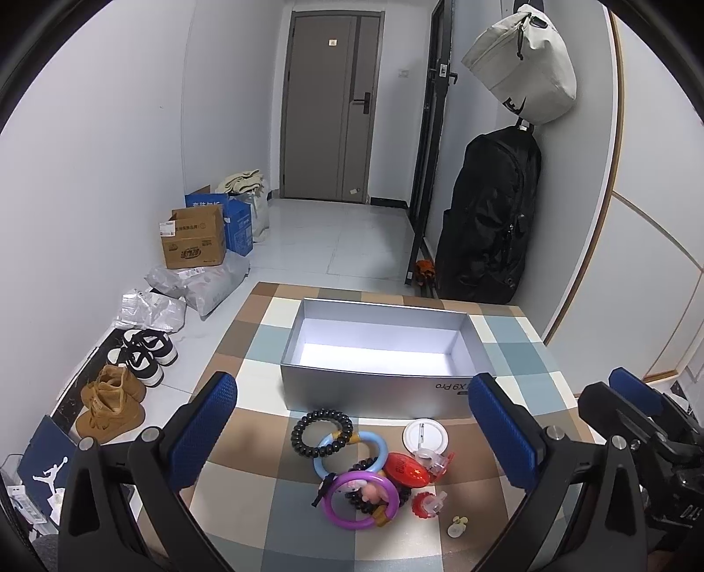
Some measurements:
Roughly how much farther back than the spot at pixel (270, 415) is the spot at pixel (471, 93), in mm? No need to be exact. 573 millimetres.
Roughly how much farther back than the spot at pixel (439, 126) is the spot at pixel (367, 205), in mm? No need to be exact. 1615 millimetres.
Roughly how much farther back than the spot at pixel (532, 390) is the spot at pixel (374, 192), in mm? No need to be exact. 2180 millimetres.
